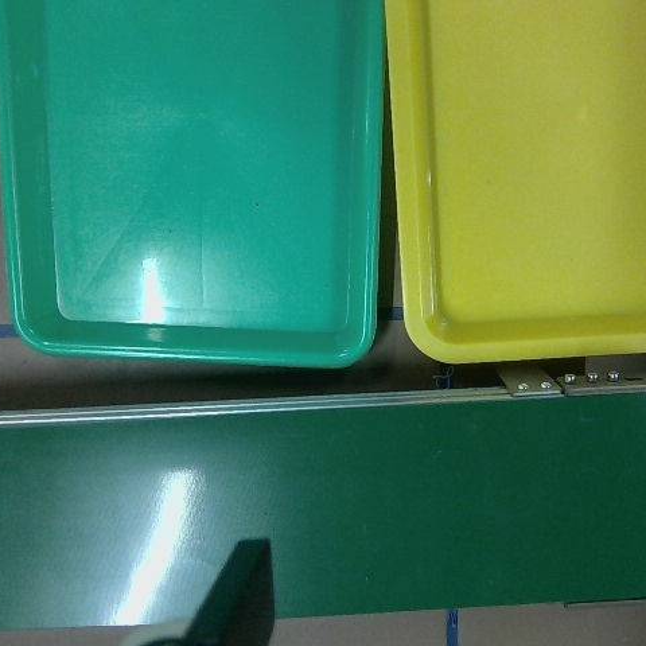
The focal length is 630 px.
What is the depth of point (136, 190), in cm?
43.8
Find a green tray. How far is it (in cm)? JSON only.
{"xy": [191, 154], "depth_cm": 43.4}
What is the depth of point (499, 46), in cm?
42.4
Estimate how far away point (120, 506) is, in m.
0.413
